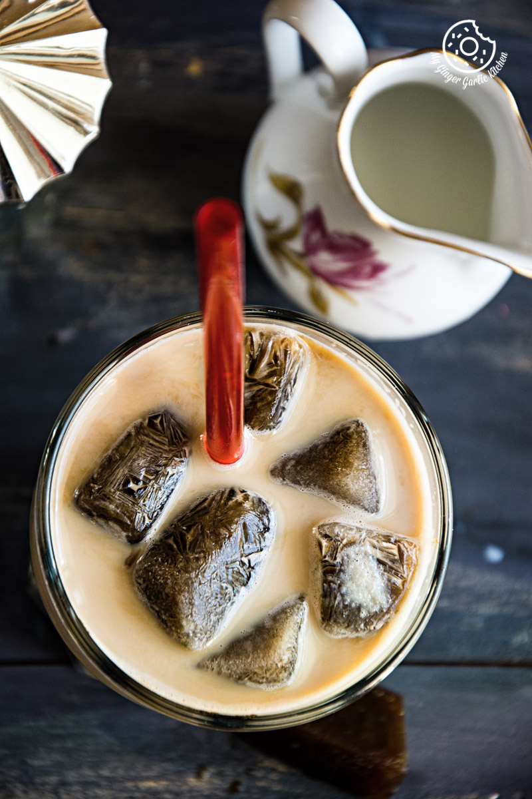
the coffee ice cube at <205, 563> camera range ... 0.222 m
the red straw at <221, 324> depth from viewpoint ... 0.178 m
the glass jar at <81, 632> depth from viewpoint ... 0.230 m
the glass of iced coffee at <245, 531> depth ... 0.224 m
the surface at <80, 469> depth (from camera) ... 0.236 m
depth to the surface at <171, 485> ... 0.231 m
